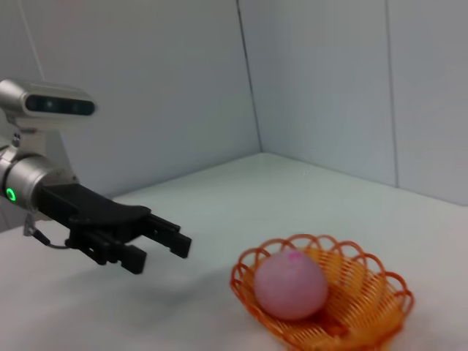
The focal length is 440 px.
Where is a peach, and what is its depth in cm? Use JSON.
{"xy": [289, 285], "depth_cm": 37.9}
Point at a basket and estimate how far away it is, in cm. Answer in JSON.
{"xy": [372, 311], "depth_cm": 37.6}
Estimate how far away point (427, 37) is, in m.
0.532
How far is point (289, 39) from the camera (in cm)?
78.0
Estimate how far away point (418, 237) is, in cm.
51.2
